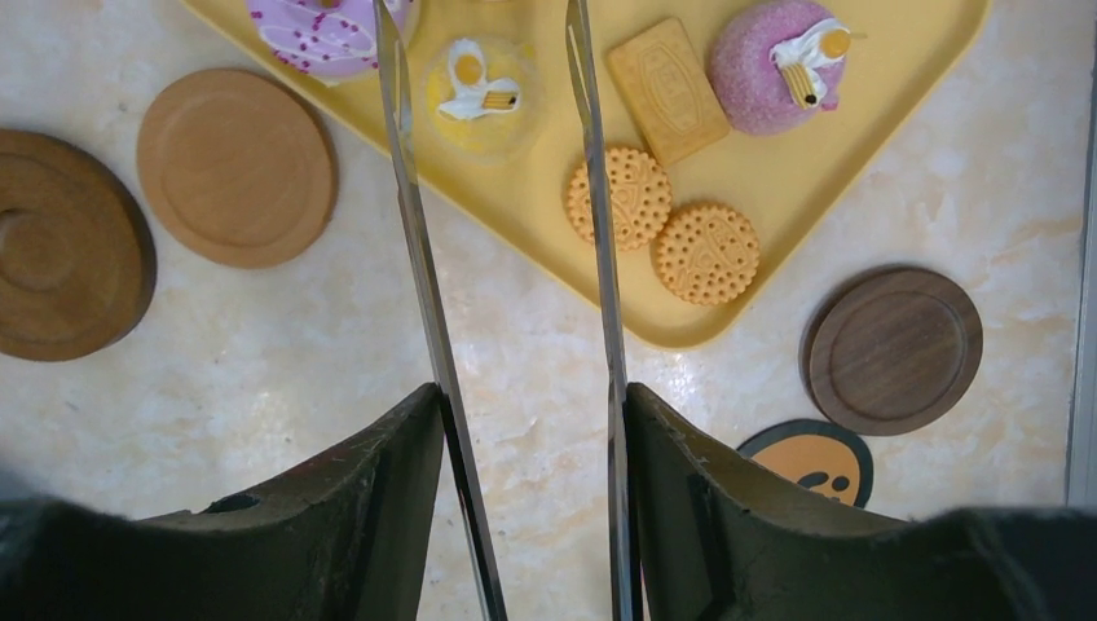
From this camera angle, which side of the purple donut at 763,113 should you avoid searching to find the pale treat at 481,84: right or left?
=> Right.
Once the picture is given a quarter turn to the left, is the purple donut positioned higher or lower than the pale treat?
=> Higher.
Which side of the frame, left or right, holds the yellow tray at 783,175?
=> Right.
